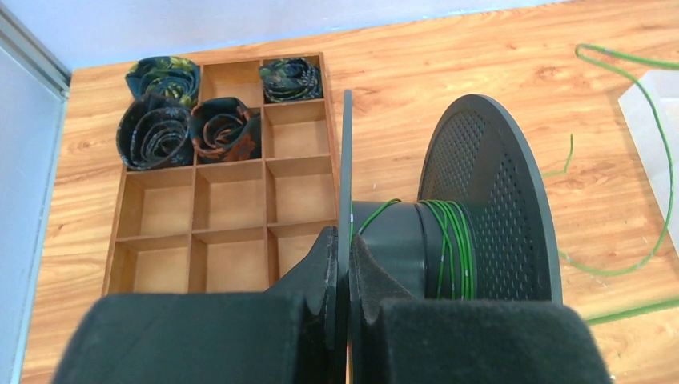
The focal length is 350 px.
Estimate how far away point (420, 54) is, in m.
0.559
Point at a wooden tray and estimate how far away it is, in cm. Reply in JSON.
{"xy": [201, 251], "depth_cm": 40.2}
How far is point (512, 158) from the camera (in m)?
0.136
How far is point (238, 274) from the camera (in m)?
0.409
